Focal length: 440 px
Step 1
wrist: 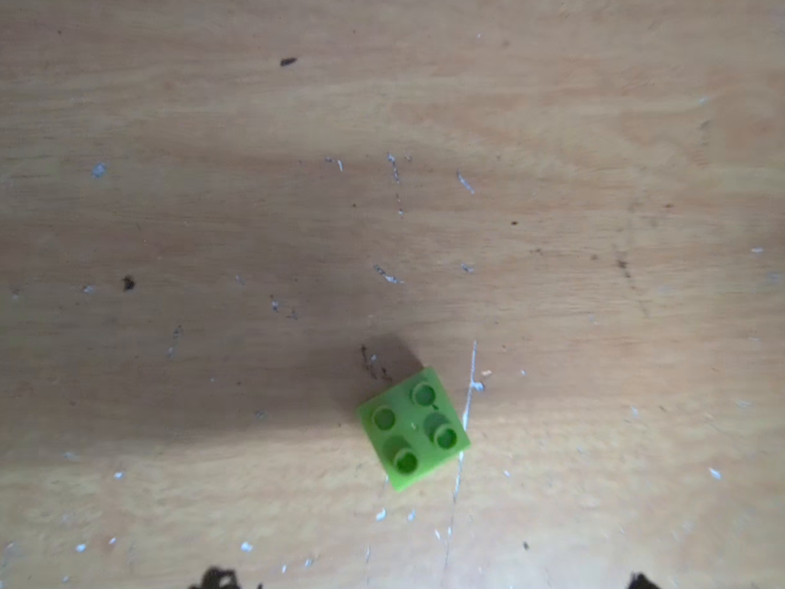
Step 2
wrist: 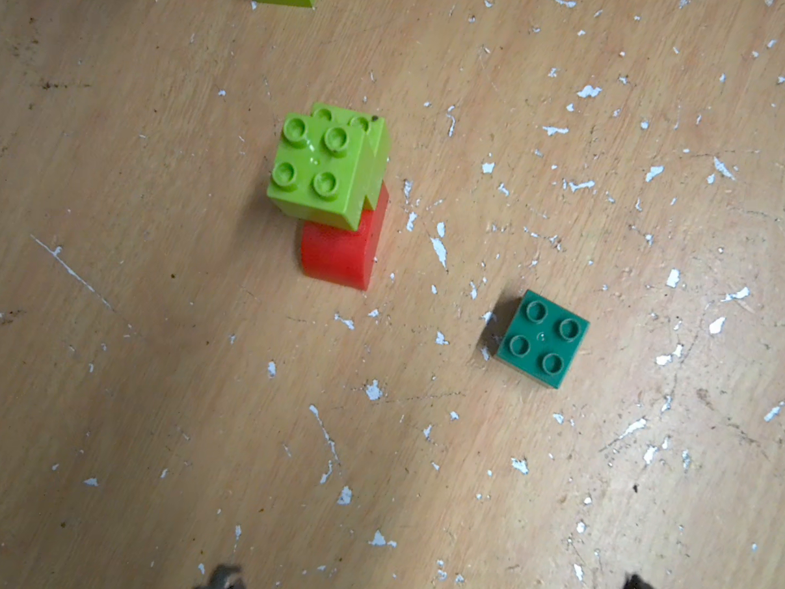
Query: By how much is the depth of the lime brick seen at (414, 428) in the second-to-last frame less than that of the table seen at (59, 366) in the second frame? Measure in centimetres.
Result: 6.9 centimetres
